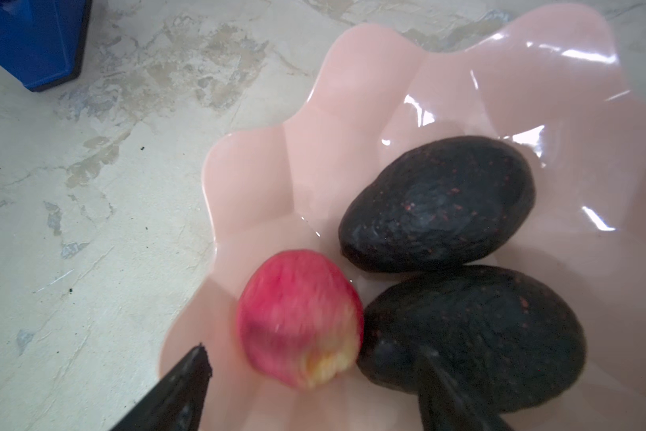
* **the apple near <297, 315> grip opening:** 5.6 cm
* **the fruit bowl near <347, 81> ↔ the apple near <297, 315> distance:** 11.7 cm
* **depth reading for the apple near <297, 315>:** 10.8 cm
